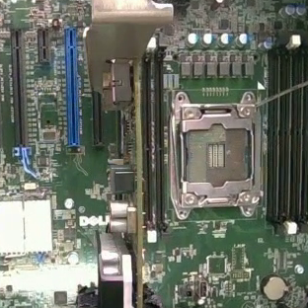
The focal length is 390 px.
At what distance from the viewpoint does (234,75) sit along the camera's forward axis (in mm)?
329

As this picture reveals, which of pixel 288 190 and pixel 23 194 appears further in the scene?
pixel 288 190

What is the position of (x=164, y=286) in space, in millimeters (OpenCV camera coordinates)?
(9, 111, 323)

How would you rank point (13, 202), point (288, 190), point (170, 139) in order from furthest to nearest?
point (288, 190), point (170, 139), point (13, 202)

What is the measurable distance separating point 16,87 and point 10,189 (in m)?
0.080

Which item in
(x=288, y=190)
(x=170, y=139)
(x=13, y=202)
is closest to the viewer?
(x=13, y=202)

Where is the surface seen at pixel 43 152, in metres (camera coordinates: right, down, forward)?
(-0.087, -0.001, 0.302)

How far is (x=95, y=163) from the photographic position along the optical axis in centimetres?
31.0

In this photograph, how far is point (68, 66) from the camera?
30.0cm

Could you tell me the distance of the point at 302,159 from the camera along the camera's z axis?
34.3 cm

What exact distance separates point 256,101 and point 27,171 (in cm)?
19.3

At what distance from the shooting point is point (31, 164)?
0.983 ft

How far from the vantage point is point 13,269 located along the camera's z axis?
29.6 cm

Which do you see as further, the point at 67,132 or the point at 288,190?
the point at 288,190

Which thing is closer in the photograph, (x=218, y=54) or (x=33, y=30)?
(x=33, y=30)

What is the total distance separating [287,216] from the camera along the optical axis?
1.111 ft

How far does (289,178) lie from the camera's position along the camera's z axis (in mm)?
341

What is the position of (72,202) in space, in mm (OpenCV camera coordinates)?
(-65, 39, 306)

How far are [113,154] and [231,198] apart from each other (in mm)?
104

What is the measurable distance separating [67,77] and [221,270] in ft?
0.668

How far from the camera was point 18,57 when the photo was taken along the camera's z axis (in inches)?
11.53

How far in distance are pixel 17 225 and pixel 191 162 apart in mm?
149

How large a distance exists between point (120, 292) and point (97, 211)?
19.1cm
